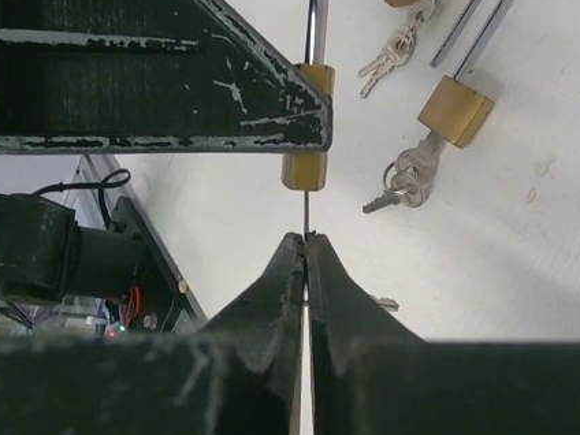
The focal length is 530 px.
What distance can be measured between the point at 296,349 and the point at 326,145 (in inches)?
2.40

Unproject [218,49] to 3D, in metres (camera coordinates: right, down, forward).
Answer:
(-0.016, -0.038, 0.118)

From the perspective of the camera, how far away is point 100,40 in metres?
0.112

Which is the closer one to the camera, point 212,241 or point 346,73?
point 346,73

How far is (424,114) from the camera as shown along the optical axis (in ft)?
0.842

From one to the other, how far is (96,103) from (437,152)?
0.184 metres

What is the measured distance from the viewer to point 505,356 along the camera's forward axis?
3.4 cm

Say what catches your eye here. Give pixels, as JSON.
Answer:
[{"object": "key", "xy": [307, 214]}]

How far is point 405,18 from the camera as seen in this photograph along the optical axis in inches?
11.68

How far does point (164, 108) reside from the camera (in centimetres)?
12.0

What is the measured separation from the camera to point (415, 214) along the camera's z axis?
265 millimetres

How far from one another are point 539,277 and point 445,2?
6.13 inches

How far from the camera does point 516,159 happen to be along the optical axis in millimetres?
226

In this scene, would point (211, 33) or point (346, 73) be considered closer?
point (211, 33)

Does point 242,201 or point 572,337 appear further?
point 242,201

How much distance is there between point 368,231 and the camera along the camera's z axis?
0.946 feet

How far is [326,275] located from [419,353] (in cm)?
7.6

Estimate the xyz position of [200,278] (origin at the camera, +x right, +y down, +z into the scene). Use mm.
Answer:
(-69, 47, 421)
